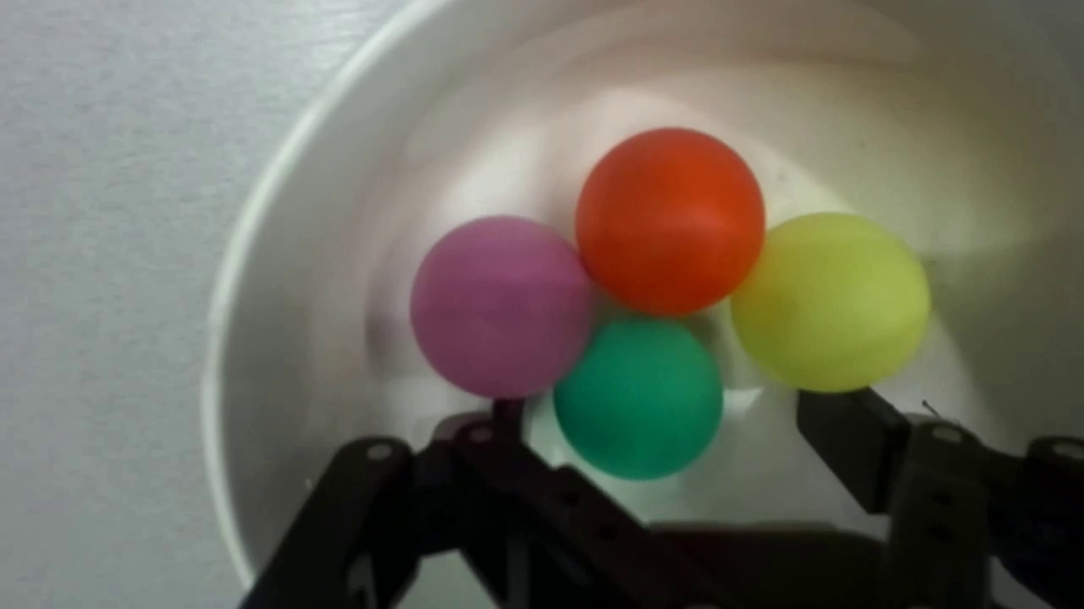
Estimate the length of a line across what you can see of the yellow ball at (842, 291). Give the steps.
Actual size: about 3.7 cm
Opposite edges: (790, 384), (879, 226)
Size in the image = sqrt((879 - 790)^2 + (384 - 226)^2) = 181 px
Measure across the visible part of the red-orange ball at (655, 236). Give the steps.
Actual size: about 3.7 cm
Opposite edges: (604, 288), (737, 155)
Size in the image = sqrt((737 - 604)^2 + (288 - 155)^2) = 188 px
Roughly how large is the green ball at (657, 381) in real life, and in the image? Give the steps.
Actual size: about 3.7 cm
Opposite edges: (593, 465), (693, 337)
Size in the image = sqrt((693 - 593)^2 + (465 - 337)^2) = 162 px
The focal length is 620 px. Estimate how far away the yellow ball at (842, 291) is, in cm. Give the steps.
Depth = focal length * actual size / size in the image = 620 * 3.7 / 181 = 12.7 cm
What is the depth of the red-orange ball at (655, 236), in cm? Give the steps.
Depth = focal length * actual size / size in the image = 620 * 3.7 / 188 = 12.2 cm
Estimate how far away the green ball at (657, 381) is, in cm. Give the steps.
Depth = focal length * actual size / size in the image = 620 * 3.7 / 162 = 14.2 cm
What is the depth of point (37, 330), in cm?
17.8
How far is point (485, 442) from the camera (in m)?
0.118
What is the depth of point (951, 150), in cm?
12.7
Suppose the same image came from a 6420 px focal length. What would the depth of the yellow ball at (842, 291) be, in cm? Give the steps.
Depth = focal length * actual size / size in the image = 6420 * 3.7 / 181 = 131.2 cm
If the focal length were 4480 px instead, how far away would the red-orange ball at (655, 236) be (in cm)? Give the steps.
Depth = focal length * actual size / size in the image = 4480 * 3.7 / 188 = 88.2 cm
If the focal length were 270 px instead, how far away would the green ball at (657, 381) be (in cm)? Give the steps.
Depth = focal length * actual size / size in the image = 270 * 3.7 / 162 = 6.2 cm
